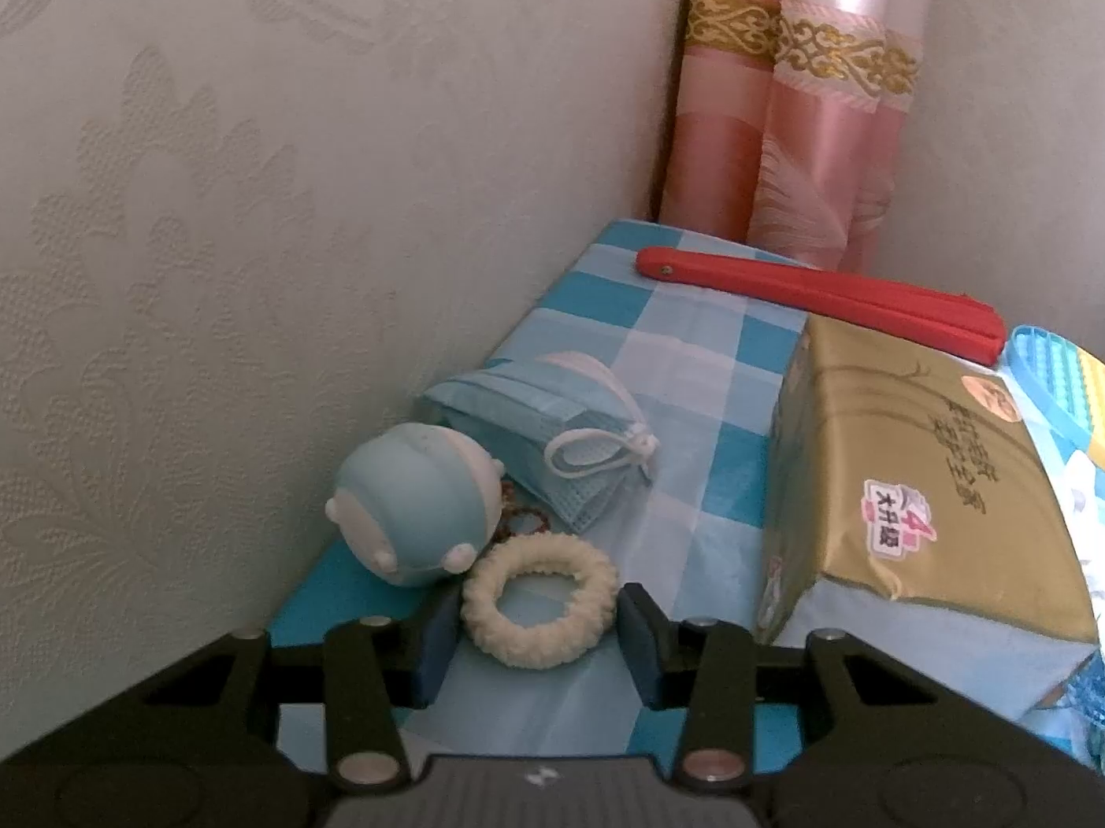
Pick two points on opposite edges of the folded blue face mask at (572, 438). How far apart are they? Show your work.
True size ≈ 7.4 cm
Edges: (480, 369), (637, 486)
Size in the image = sqrt((637 - 480)^2 + (486 - 369)^2) = 196 px
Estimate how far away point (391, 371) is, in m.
0.203
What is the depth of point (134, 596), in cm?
11.1
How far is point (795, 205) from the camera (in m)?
0.450
